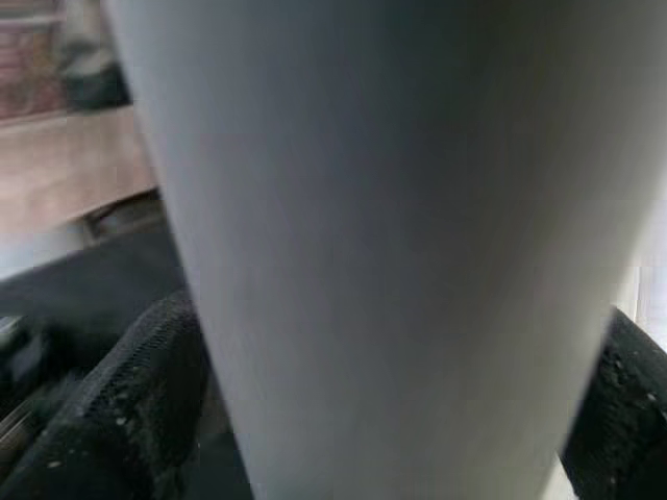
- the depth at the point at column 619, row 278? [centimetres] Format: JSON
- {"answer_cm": 6.4}
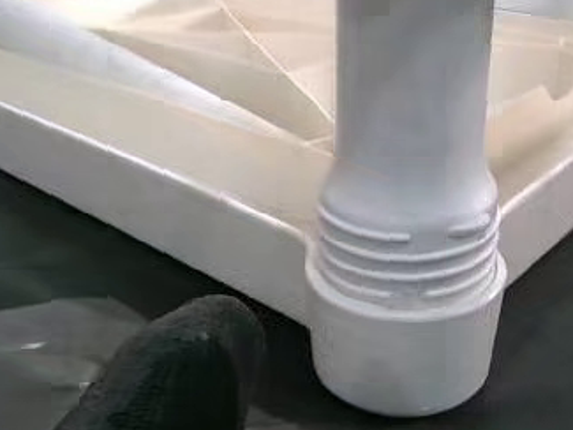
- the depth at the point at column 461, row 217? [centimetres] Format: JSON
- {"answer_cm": 18.8}
